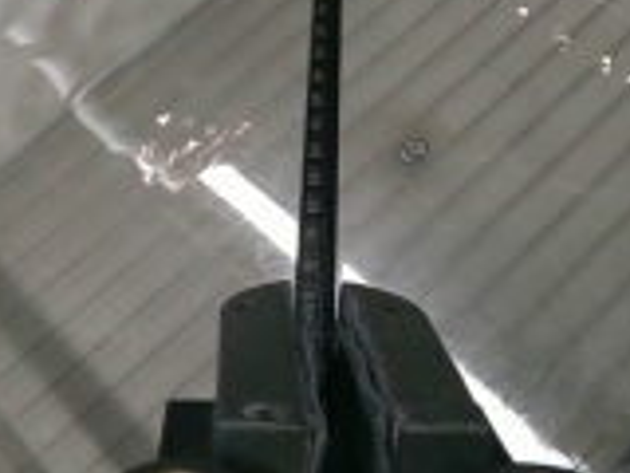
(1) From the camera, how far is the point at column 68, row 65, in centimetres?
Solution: It's roughly 21.4 centimetres from the lens.
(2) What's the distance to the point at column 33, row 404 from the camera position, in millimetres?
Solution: Somewhere near 187 millimetres.
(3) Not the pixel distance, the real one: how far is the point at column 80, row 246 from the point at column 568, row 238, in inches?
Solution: That's roughly 4.5 inches.
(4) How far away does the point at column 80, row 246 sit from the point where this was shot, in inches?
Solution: Depth: 8.0 inches.
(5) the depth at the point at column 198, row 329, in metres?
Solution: 0.193 metres.
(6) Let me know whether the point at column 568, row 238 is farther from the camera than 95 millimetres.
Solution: Yes
